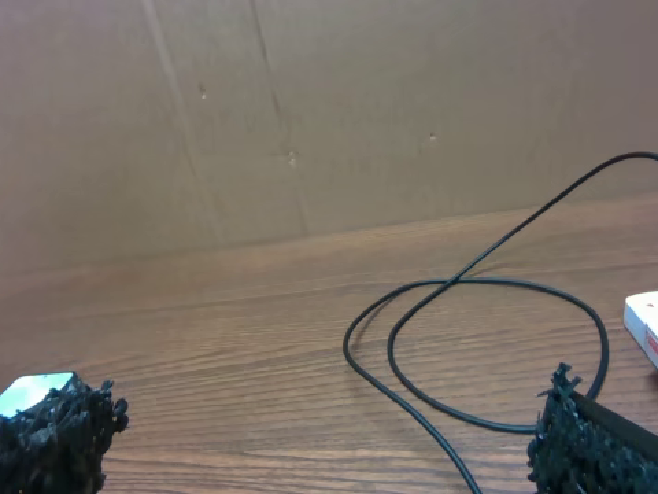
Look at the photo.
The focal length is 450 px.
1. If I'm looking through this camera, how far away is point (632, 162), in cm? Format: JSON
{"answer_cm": 54.9}
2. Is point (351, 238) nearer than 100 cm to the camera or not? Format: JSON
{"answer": true}
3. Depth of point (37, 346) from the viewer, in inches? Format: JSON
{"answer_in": 21.0}
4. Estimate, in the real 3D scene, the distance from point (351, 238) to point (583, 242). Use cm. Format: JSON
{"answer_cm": 28.5}
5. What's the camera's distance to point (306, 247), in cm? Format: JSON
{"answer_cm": 63.0}
